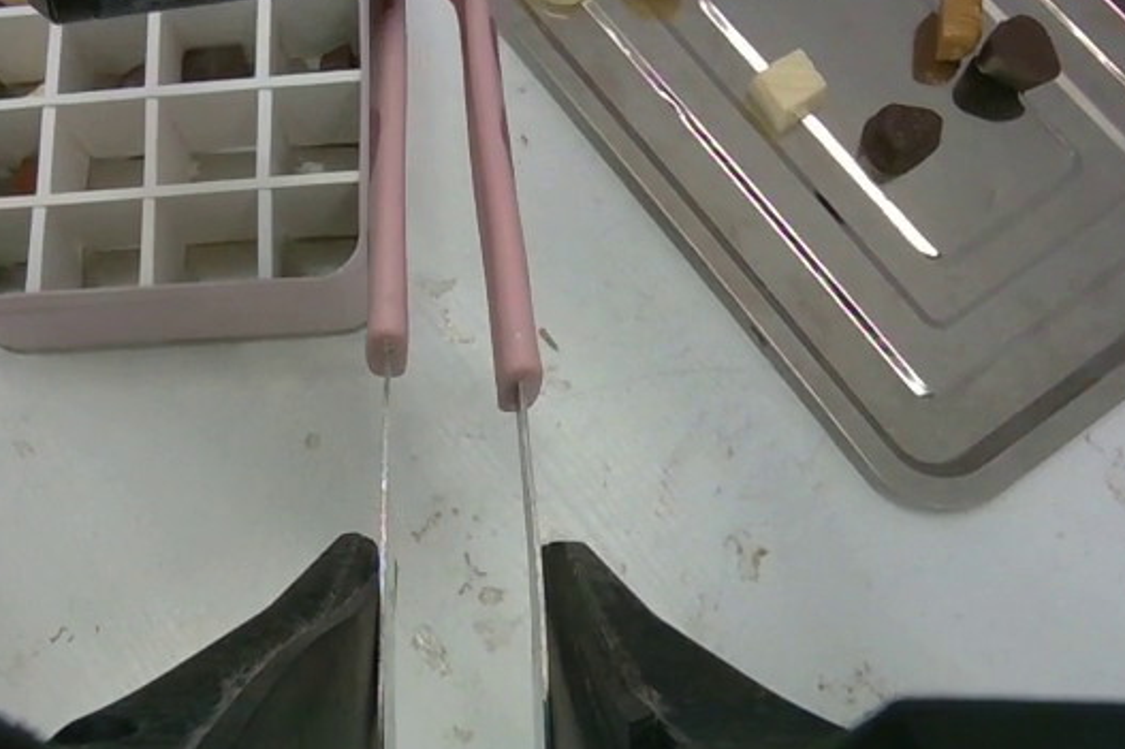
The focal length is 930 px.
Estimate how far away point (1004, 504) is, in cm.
37.7
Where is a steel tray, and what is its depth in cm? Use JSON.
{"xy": [968, 297], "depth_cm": 39.9}
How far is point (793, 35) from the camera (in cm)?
43.4
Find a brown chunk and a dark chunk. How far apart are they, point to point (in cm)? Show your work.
Brown chunk: at (961, 3), depth ≈ 41.4 cm
Dark chunk: at (904, 126), depth ≈ 40.3 cm
Offset across the image ≈ 6.8 cm
Depth offset = 41.4 - 40.3 = 1.1 cm
Distance = √(offset across the image² + depth offset²) = √(6.8² + 1.1²) = 6.9 cm
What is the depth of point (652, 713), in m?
0.077
